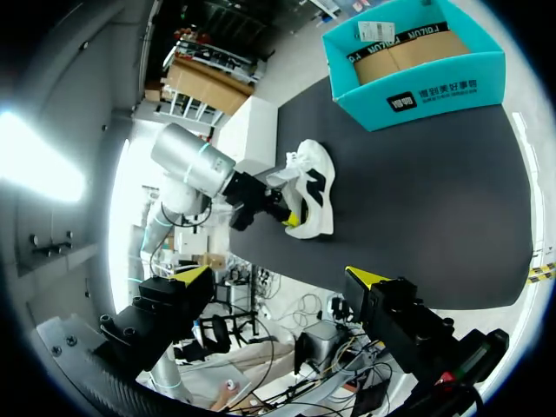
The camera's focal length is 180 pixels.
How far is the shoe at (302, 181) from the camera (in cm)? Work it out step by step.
True size ~ 23.5 cm
Edges: (292, 153), (322, 233)
Size in the image = sqrt((322 - 292)**2 + (233 - 153)**2) = 85 px
Depth = focal length * true size / size in the image = 180 * 23.5 / 85 = 49.8 cm
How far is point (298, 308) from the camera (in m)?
1.504
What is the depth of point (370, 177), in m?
0.400
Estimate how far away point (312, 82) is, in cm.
180.4
